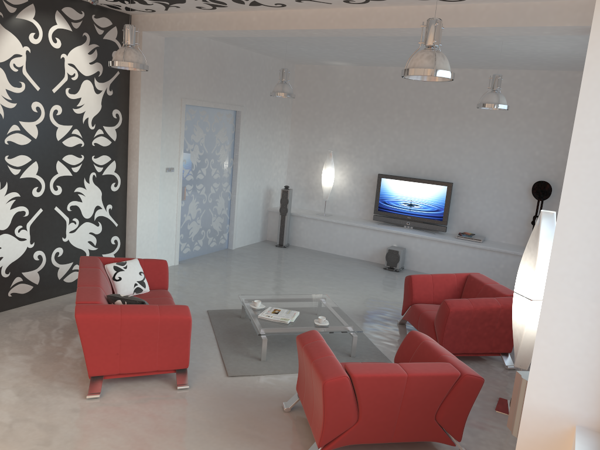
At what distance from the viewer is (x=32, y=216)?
5.88 meters

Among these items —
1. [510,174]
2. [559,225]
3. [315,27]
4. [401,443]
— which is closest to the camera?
[559,225]

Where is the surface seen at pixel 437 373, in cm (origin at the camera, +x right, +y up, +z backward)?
(93, -100, -350)

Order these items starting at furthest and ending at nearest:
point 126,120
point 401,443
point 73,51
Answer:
point 126,120
point 73,51
point 401,443

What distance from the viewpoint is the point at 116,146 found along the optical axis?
22.2ft

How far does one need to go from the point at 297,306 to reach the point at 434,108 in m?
5.05

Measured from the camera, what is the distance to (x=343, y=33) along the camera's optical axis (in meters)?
5.56

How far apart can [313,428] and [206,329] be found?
2.39 m

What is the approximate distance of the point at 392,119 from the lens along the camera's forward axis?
31.4 ft

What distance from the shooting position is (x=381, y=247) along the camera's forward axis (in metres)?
9.32

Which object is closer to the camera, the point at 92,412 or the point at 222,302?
the point at 92,412

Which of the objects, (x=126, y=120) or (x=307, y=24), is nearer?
(x=307, y=24)

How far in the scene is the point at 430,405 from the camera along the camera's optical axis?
3.58 meters

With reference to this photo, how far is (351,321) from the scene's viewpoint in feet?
18.3

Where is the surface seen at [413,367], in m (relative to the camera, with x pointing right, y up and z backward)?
(0.78, -0.98, -3.55)

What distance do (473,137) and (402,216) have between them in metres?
1.81

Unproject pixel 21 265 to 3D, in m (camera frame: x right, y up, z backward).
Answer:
(-3.14, -0.45, -5.86)

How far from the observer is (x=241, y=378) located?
4723 millimetres

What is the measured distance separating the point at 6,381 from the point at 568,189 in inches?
174

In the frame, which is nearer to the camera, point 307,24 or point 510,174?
point 307,24

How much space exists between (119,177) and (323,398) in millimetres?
4675

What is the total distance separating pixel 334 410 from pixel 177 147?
5353 millimetres

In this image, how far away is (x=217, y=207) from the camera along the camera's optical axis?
9.03 metres
